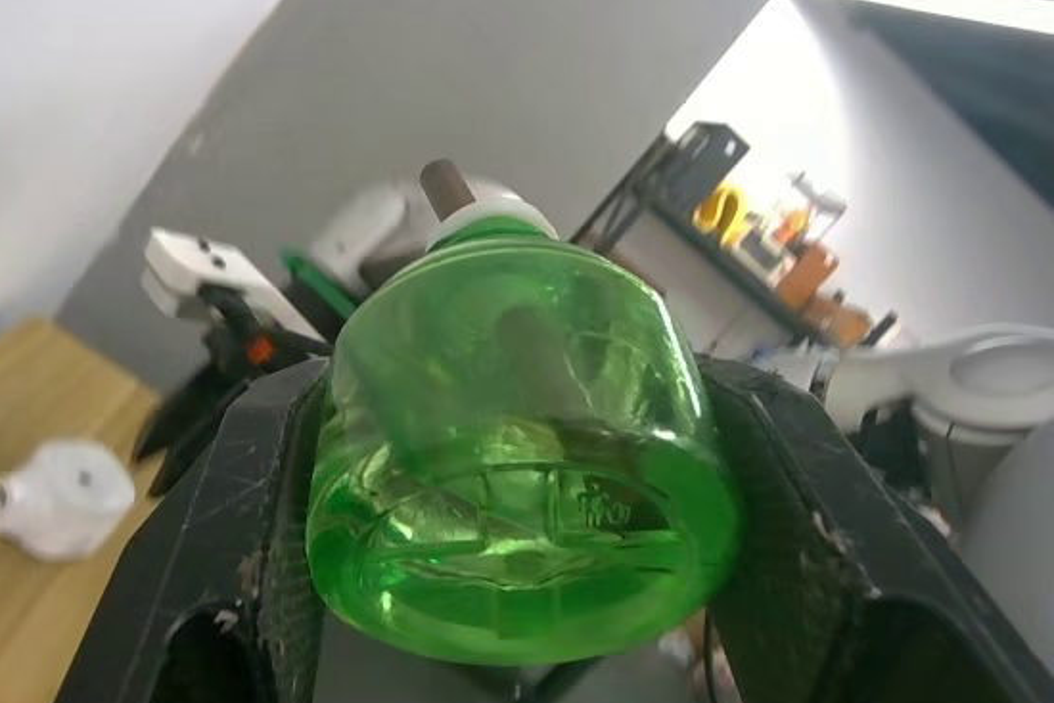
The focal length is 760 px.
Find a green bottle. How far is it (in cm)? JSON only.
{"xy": [524, 504], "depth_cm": 7.2}
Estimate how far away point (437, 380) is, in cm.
7.5
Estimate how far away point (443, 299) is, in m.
0.083
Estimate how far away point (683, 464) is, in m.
0.070
